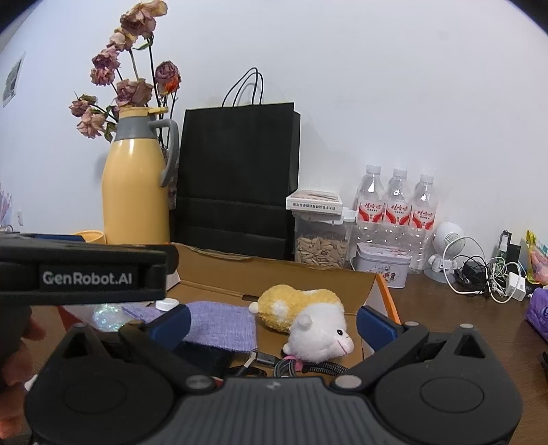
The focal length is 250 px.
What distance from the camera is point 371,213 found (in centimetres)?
50.6

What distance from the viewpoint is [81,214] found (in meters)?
0.783

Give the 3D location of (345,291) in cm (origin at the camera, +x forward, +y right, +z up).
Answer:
(34.7, 10.2, -6.2)

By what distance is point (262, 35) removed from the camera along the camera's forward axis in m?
0.482

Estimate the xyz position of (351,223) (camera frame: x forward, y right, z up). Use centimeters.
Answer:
(44.2, 13.9, 4.3)

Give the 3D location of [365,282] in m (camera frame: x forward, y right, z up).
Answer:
(0.336, 0.128, -0.050)

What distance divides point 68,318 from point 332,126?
589 millimetres

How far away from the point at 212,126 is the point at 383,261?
439mm

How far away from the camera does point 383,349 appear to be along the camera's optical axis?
0.235 feet

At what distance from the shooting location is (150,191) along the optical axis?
0.415 metres

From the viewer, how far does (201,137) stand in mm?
496

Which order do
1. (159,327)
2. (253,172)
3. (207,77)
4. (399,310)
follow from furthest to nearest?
(207,77), (253,172), (399,310), (159,327)

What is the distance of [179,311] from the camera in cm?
11.7

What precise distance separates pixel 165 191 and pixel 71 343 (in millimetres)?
437

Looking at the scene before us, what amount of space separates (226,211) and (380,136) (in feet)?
1.257

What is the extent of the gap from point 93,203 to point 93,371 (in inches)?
37.37

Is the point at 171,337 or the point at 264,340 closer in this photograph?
the point at 171,337

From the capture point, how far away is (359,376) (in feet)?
0.194

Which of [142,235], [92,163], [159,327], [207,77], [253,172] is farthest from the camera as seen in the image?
[92,163]

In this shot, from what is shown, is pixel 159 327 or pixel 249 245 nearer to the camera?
pixel 159 327

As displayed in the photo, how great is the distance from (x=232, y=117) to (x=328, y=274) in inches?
14.24

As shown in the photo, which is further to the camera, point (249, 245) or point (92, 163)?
point (92, 163)

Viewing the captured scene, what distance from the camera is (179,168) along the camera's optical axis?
523mm
